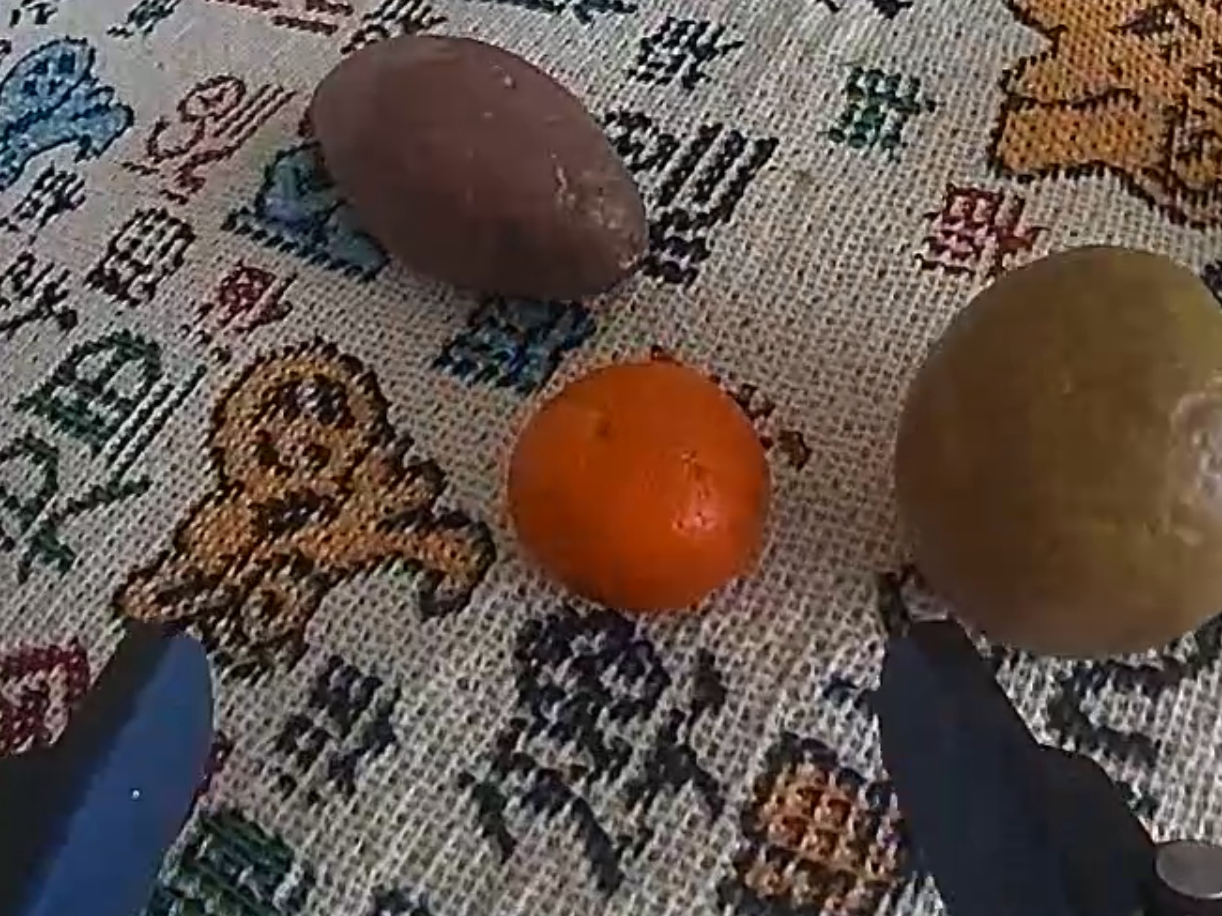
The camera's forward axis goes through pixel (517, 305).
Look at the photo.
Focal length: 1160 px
Q: How many millimeters is the tangerine from the camera along each axis? The axes are x right, y down, z forward; give signed x, y, z.
A: (12, 18, 138)
